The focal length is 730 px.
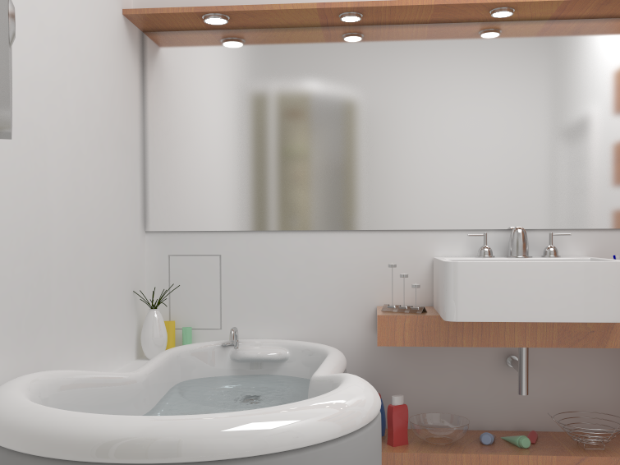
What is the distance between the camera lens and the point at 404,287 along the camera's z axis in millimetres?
3175

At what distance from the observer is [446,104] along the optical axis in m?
3.16

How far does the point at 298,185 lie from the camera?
321 centimetres

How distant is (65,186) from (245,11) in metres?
1.07

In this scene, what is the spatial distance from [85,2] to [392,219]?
4.89ft

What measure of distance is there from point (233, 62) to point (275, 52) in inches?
7.5

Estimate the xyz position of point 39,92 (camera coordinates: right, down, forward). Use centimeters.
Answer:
(-83, -43, 225)

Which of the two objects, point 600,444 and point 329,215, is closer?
point 600,444

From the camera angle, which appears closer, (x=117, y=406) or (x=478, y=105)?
(x=117, y=406)

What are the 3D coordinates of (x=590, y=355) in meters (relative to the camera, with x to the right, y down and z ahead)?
(1.20, 0.53, 3.11)

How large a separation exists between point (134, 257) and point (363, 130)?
1131 millimetres

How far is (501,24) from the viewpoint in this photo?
3.14 m

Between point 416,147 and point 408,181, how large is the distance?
0.15 m

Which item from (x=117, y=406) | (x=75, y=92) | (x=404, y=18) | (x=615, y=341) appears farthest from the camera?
(x=404, y=18)

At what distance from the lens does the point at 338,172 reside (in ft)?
10.5

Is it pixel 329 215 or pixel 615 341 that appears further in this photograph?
pixel 329 215

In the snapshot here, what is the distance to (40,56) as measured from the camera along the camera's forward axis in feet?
7.43

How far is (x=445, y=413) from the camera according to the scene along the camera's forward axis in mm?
3081

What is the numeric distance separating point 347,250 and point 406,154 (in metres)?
0.49

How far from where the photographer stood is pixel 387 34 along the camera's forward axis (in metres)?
3.18

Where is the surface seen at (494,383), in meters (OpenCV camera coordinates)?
(0.80, 0.65, 3.14)

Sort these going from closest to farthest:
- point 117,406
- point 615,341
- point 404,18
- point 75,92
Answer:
point 117,406 → point 75,92 → point 615,341 → point 404,18

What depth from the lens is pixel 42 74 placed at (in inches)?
89.6
